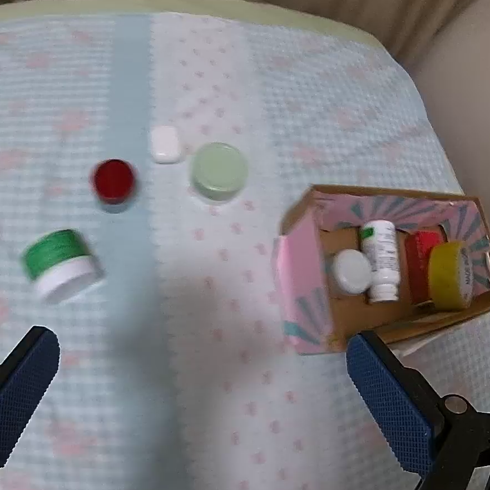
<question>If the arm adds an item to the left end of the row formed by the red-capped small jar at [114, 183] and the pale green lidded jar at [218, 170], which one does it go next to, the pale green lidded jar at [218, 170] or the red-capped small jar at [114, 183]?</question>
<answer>the red-capped small jar</answer>
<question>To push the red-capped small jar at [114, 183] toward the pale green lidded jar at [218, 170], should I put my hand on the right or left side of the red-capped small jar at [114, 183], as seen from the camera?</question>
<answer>left</answer>
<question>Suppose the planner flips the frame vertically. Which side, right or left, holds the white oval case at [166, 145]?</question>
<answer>left</answer>
